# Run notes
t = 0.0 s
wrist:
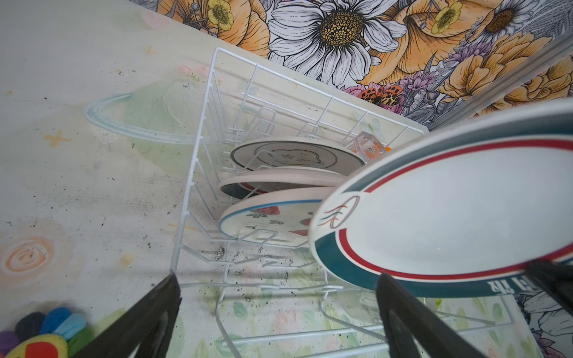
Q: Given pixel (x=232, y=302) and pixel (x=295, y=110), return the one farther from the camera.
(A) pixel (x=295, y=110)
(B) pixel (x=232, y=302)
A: A
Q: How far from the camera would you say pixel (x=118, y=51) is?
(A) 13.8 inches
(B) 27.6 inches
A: A
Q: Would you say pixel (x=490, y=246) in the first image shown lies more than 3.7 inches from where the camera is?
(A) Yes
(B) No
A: A
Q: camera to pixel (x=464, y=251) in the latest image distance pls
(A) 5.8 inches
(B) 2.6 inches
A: A
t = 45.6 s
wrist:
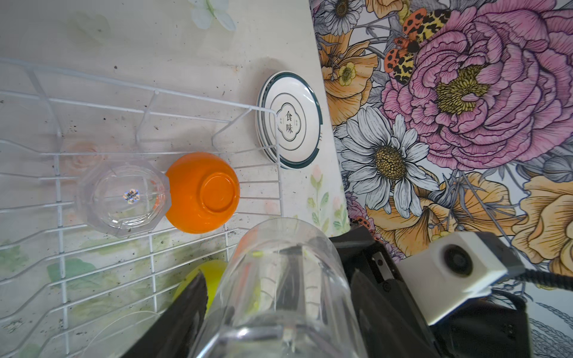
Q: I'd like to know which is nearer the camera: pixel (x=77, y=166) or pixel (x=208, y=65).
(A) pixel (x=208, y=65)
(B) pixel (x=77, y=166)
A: B
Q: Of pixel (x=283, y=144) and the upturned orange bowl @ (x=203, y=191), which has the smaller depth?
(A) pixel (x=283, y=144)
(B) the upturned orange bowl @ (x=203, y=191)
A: B
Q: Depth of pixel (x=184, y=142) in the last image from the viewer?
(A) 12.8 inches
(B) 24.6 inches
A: A
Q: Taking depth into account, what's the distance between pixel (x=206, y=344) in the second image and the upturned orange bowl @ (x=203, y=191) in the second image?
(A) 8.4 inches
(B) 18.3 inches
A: A
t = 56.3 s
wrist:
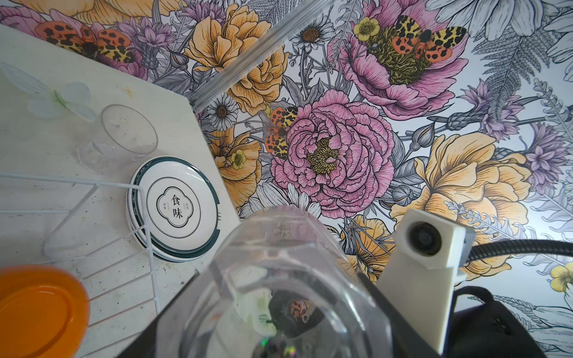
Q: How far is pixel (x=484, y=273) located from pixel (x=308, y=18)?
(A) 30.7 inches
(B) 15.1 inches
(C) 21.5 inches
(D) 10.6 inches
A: A
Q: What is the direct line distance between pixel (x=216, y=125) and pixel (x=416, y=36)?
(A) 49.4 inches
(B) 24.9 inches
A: B
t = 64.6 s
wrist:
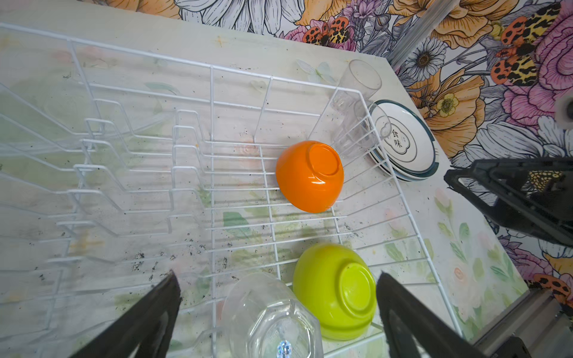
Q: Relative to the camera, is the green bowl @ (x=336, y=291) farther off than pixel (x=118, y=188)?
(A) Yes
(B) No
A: B
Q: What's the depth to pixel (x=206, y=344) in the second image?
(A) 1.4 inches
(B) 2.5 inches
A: B
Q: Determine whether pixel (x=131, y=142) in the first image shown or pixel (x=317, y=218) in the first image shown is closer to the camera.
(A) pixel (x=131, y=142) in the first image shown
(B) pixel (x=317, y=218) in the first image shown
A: B
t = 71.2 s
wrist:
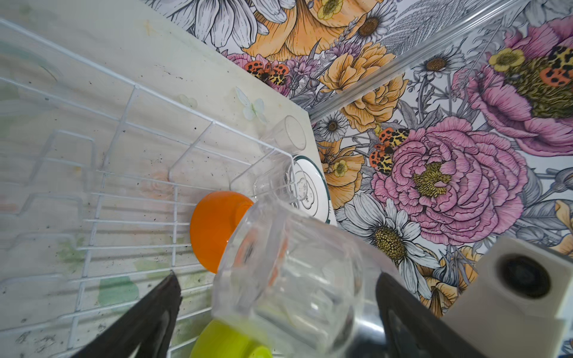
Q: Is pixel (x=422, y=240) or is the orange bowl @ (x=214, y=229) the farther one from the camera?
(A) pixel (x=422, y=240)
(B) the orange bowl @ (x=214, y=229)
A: A
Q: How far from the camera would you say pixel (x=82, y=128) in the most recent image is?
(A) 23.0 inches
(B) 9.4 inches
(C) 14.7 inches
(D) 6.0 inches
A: B
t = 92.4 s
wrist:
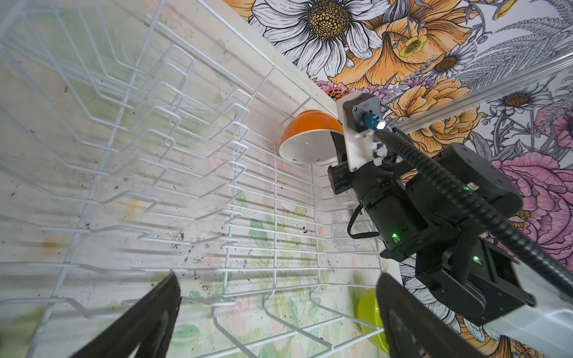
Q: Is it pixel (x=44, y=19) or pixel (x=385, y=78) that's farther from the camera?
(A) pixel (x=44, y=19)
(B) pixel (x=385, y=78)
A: B
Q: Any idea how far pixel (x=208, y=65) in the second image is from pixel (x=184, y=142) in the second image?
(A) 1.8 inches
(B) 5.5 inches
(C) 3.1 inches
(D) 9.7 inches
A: B
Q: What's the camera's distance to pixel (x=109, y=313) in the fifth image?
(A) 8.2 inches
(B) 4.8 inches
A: A
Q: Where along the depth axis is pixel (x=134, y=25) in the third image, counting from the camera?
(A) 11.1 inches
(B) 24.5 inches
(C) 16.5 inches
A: C
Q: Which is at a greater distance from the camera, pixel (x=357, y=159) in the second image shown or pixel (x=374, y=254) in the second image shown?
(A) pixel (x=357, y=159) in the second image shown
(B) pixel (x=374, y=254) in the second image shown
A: A
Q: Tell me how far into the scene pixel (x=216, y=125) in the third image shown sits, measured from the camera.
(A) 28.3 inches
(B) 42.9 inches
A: A
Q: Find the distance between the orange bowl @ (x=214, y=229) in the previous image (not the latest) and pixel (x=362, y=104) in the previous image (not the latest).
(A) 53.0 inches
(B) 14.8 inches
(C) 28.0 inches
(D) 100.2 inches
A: C
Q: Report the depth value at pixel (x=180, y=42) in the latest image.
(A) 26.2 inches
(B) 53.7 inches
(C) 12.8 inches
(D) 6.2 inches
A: C
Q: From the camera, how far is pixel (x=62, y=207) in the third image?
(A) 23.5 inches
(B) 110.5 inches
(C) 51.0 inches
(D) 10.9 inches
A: D
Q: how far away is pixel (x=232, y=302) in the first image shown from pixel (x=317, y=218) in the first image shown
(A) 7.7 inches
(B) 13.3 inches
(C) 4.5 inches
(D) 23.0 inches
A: A
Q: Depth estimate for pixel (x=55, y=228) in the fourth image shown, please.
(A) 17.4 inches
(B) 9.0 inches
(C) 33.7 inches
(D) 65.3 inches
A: B
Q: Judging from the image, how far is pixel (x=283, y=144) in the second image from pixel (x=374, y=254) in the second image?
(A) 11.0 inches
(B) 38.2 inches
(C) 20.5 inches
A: A
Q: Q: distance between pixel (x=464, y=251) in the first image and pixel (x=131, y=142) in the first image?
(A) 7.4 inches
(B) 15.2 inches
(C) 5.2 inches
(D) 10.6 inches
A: B
